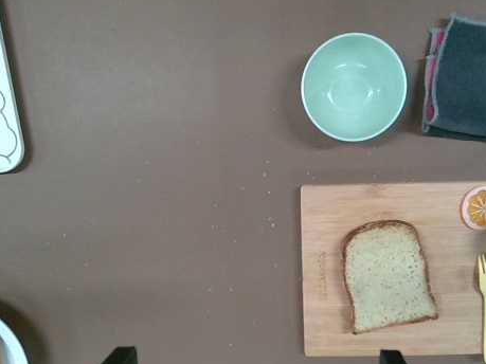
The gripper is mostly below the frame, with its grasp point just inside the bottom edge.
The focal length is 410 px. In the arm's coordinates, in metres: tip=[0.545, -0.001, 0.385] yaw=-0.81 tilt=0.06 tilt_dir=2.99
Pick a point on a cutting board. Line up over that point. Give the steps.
Cutting board: pixel (333, 208)
Where the gripper would land: (291, 211)
Offset right in the picture ≈ 0.053 m
Offset up in the picture ≈ 0.005 m
Picture right, in the arm's axes = (cos(yaw), sin(yaw)) = (cos(-0.81), sin(-0.81)) = (0.689, -0.724)
Picture up, in the arm's axes = (-sin(yaw), cos(yaw)) = (0.724, 0.689)
Move = offset right × picture right + offset up × picture up = 0.053 × (0.689, -0.724) + 0.005 × (0.724, 0.689) = (0.040, -0.035) m
New position = tip + move = (0.545, -0.001) + (0.040, -0.035) = (0.585, -0.036) m
Distance to move = √(0.040² + (-0.035)²) = 0.053 m
Lined up before the move (within 0.02 m)? 0.053 ≥ 0.02, so no
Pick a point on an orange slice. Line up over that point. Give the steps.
Orange slice: pixel (483, 205)
Where the gripper would land: (291, 211)
Offset right in the picture ≈ 0.244 m
Offset up in the picture ≈ 0.008 m
Picture right, in the arm's axes = (cos(yaw), sin(yaw)) = (cos(-0.81), sin(-0.81)) = (0.689, -0.724)
Picture up, in the arm's axes = (-sin(yaw), cos(yaw)) = (0.724, 0.689)
Move = offset right × picture right + offset up × picture up = 0.244 × (0.689, -0.724) + 0.008 × (0.724, 0.689) = (0.174, -0.171) m
New position = tip + move = (0.545, -0.001) + (0.174, -0.171) = (0.719, -0.172) m
Distance to move = √(0.174² + (-0.171)²) = 0.244 m
Lined up before the move (within 0.02 m)? 0.244 ≥ 0.02, so no
